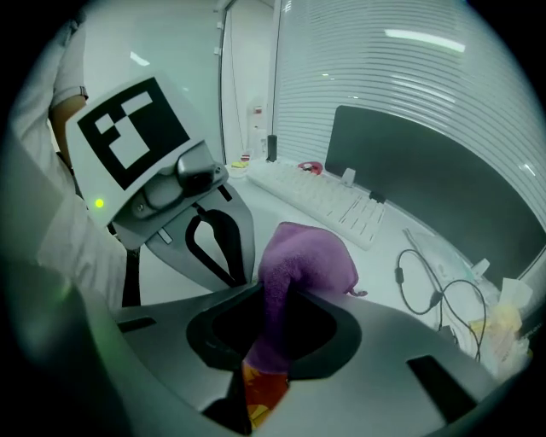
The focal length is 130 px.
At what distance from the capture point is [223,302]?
0.062 m

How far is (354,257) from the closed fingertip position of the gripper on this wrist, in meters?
0.156

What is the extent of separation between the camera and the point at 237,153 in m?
1.710

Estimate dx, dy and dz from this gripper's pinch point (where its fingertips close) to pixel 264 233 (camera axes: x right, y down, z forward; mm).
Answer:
(-10, -28, 111)

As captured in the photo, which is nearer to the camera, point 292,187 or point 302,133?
point 292,187

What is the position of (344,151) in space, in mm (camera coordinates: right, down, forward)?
(240, -234, 385)

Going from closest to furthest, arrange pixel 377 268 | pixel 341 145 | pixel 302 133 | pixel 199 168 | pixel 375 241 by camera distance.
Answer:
1. pixel 199 168
2. pixel 377 268
3. pixel 375 241
4. pixel 341 145
5. pixel 302 133

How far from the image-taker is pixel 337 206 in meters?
0.245

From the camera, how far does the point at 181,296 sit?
0.122 m

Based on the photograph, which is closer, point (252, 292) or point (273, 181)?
point (252, 292)

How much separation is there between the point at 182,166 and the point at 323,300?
0.119 metres

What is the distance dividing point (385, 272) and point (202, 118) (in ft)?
6.083

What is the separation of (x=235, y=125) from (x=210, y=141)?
401 millimetres

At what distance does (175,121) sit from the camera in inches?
2.21

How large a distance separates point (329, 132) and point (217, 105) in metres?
1.459

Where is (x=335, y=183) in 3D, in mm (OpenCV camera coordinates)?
(156, -92, 307)

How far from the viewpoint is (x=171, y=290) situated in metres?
0.126

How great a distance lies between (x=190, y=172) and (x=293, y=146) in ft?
2.056

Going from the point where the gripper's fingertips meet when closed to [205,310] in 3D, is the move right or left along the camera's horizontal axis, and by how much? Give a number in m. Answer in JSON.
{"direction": "left", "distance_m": 0.027}

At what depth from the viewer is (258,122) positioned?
4.881ft

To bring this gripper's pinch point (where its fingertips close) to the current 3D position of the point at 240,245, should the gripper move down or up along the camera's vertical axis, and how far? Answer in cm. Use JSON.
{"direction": "up", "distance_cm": 2.7}

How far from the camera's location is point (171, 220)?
0.085 m

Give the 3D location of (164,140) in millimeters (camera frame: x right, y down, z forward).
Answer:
(-67, -48, 57)

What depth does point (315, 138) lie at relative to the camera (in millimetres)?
477

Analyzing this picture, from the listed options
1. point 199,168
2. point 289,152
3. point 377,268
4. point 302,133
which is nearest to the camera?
point 199,168

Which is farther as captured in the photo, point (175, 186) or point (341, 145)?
point (341, 145)

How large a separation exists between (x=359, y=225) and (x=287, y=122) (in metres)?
0.595
